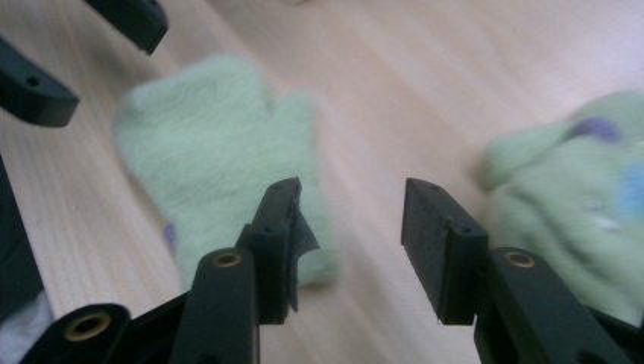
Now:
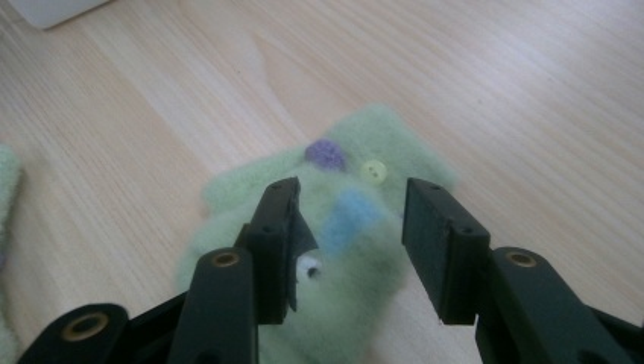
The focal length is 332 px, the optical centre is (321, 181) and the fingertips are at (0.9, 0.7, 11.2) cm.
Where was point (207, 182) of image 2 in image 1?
[464, 146]
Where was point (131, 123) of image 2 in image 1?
[386, 88]
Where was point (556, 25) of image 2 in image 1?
out of view
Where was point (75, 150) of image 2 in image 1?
[342, 106]
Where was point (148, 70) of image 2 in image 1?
[391, 43]
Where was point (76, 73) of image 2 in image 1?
[329, 41]
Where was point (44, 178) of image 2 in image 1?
[322, 127]
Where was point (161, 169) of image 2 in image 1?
[421, 130]
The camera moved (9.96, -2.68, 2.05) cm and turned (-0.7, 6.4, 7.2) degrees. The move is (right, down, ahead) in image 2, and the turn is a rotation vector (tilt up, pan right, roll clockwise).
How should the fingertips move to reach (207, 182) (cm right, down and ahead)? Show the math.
Match in image 1: (464, 146)
Lens distortion: small
Corrected for the turn = (464, 146) rotated by (0.7, -6.4, -7.2) degrees = (417, 129)
Disparity in x = 417 − 207 = 210 px
Pixels from centre = 417 − 321 = 96 px
Depth = (focal length × move right − pixels from centre × move ahead) / disparity = (332 × 9.96 − 96 × 2.05) / 210 = (3306.72 − 196.8) / 210 = 3109.92 / 210 = 14.8 cm
Right of the camera = (x − centre x) × depth / focal length = (207 − 321) × 14.8 / 332 = -5.1 cm
Down from the camera = (y − centre y) × depth / focal length = (182 − 181) × 14.8 / 332 = 0.0 cm
Offset = (right, down, depth) − fingertips = (-5.1, 0.0, 14.8) − (0.9, 0.7, 11.2) = (-6.0, -0.7, 3.6) cm
Is that point where the fingertips would close? no
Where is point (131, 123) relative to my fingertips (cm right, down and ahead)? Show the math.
Match in image 1: (386, 88)
Lens distortion: small
Corrected for the turn = (386, 88) rotated by (0.7, -6.4, -7.2) degrees = (336, 80)
Disparity in x = 336 − 131 = 205 px
Pixels from centre = 336 − 321 = 15 px
Depth = (focal length × move right − pixels from centre × move ahead) / disparity = (332 × 9.96 − 15 × 2.05) / 205 = (3306.72 − 30.75) / 205 = 3275.97 / 205 = 16.0 cm
Right of the camera = (x − centre x) × depth / focal length = (131 − 321) × 16.0 / 332 = -9.2 cm
Down from the camera = (y − centre y) × depth / focal length = (123 − 181) × 16.0 / 332 = -2.8 cm
Offset = (right, down, depth) − fingertips = (-9.2, -2.8, 16.0) − (0.9, 0.7, 11.2) = (-10.1, -3.5, 4.8) cm
Is that point where the fingertips would close? no
